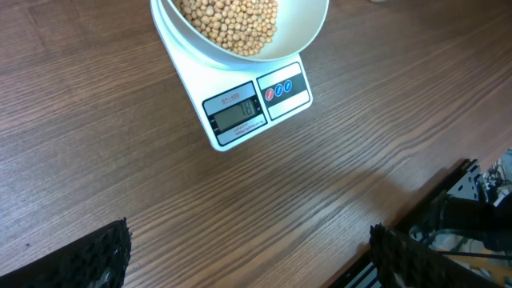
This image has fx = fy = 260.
Looking at the image, how far left or right of the fingertips is the scale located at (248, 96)?

Left: 0.010 m

how far the display from gripper fingers

Approx. 0.218 m

how far ahead along the gripper direction is the scale

Approx. 0.226 m

